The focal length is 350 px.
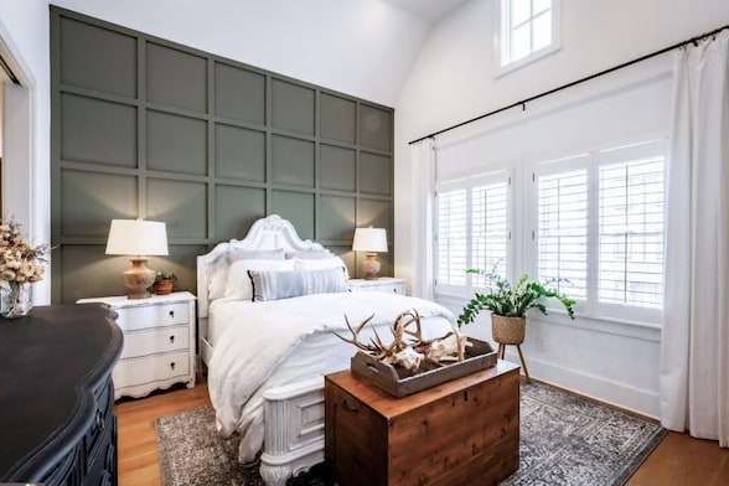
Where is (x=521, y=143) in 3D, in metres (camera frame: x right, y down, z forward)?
(1.47, -0.94, 3.32)

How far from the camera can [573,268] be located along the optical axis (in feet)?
9.60

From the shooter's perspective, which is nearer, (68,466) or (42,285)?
(68,466)

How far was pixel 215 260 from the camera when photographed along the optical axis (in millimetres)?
3349

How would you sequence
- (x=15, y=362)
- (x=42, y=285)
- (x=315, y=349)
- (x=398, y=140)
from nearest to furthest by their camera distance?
(x=15, y=362) < (x=315, y=349) < (x=42, y=285) < (x=398, y=140)

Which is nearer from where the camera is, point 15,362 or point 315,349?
point 15,362

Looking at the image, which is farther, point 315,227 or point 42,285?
point 315,227

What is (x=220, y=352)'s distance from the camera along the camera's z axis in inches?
83.6

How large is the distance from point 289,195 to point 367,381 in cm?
277

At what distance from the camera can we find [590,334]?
9.37 ft

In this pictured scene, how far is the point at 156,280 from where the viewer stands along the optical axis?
3.09 metres

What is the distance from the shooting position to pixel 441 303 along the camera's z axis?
13.4 ft

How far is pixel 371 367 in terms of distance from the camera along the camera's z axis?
1.63 metres

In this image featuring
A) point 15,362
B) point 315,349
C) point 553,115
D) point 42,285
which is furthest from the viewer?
point 553,115

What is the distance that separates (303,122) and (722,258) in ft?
12.4

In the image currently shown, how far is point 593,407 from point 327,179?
3374mm

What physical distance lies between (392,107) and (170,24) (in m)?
2.68

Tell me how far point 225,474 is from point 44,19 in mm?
3452

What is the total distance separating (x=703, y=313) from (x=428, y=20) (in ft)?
12.7

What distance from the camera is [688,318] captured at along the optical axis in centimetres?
226

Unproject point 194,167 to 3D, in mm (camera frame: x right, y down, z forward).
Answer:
(-1661, -731, 3414)

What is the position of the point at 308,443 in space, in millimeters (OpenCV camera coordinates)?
(-276, 979, 1711)

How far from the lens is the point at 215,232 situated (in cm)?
351
